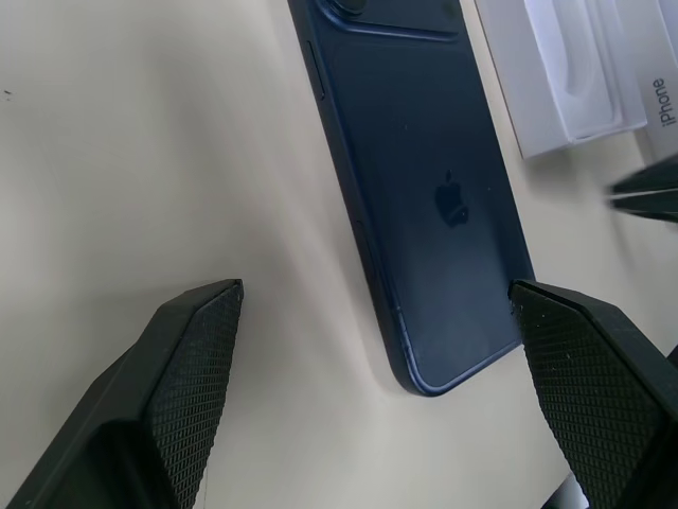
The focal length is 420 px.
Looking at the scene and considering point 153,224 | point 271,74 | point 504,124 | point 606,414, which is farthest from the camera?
point 504,124

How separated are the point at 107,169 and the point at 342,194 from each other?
63 millimetres

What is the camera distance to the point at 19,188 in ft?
0.265

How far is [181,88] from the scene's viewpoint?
10.3 centimetres

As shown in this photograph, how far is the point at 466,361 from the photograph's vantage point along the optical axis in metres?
0.140

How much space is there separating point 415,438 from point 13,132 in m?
0.130

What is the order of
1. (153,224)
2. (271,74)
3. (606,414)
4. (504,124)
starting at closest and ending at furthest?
1. (606,414)
2. (153,224)
3. (271,74)
4. (504,124)

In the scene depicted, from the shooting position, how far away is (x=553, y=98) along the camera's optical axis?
17.9 centimetres

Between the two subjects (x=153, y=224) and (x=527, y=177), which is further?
(x=527, y=177)

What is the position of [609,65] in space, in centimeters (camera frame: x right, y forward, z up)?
(15.4, 23.6, 10.9)

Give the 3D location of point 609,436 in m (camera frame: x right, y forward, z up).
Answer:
(0.042, 0.065, -0.028)

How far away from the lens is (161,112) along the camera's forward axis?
9.9cm

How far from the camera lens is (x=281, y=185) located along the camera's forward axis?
116 mm

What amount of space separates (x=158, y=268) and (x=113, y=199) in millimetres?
18

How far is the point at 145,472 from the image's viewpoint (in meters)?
0.059

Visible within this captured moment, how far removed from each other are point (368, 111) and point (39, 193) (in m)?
0.089

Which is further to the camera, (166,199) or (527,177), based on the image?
(527,177)

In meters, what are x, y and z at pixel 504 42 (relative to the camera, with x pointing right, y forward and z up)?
(0.074, 0.186, 0.096)

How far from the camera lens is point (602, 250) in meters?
0.224

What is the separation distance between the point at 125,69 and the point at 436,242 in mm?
101

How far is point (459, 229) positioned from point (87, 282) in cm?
11.4

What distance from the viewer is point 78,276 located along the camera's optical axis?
3.30 inches

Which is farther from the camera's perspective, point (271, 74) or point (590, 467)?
point (271, 74)
